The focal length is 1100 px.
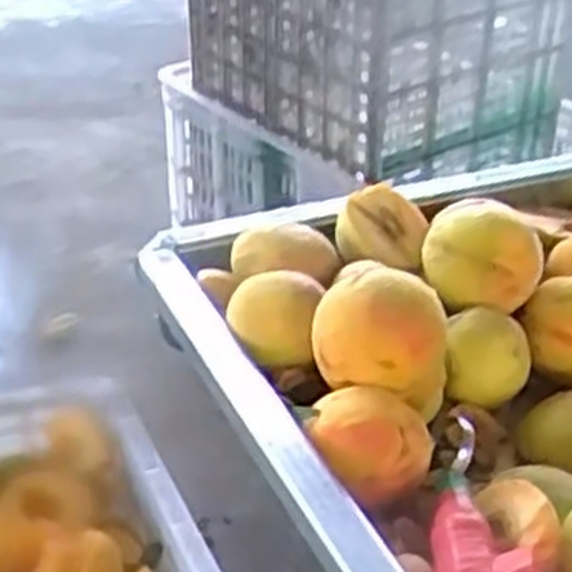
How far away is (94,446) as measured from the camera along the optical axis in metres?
0.783

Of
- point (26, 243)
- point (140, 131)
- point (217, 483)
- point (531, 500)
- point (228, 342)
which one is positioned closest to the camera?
point (531, 500)

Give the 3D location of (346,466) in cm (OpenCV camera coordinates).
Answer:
(2.7, 8.0, 48.7)

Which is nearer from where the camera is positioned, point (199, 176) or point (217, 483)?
point (217, 483)

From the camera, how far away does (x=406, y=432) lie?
0.504m

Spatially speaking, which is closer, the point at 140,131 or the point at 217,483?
the point at 217,483

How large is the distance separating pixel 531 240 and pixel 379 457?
0.583 ft

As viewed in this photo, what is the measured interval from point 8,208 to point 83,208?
0.385 ft

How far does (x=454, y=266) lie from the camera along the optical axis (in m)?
0.611

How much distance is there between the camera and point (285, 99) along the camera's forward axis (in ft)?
4.176

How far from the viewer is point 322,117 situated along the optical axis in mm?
1221

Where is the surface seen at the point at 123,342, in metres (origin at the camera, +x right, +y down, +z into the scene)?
(-0.196, 0.068, 1.324)

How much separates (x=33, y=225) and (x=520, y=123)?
2.575 ft

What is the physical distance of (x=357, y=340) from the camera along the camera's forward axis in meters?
0.508

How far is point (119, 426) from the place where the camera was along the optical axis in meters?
0.791

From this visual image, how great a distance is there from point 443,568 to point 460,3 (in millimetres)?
834

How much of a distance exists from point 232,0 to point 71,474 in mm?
685

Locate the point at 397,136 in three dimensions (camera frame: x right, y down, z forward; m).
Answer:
(0.118, -0.158, 1.185)

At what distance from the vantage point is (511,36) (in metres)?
1.236

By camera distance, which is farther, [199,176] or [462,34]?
[199,176]

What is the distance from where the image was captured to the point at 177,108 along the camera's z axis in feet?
4.692

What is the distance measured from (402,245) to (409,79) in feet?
1.776

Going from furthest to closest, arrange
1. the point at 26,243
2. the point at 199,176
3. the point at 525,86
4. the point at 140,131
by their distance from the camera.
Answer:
the point at 140,131 > the point at 26,243 > the point at 199,176 > the point at 525,86
